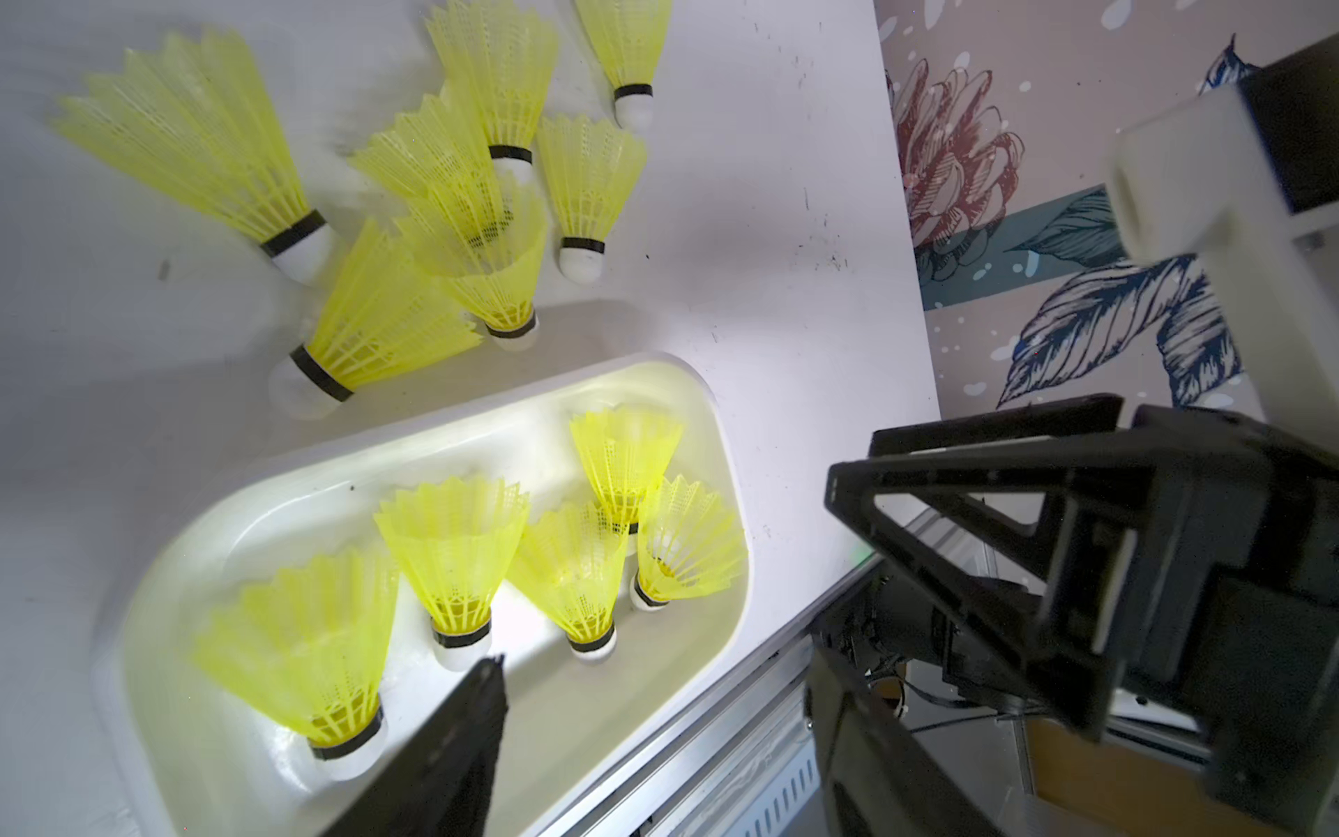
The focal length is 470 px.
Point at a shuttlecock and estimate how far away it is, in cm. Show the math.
Pixel: (178, 120)
Opposite edges: (181, 202), (259, 75)
Span in the image = √((259 - 181)² + (202 - 75)²) = 149 px
True span ≈ 5.2 cm
Depth = focal length · true span / span in the image = 470 · 5.2 / 149 = 16.4 cm
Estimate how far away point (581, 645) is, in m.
0.252
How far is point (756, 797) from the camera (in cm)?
34.5
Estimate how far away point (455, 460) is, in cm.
23.7
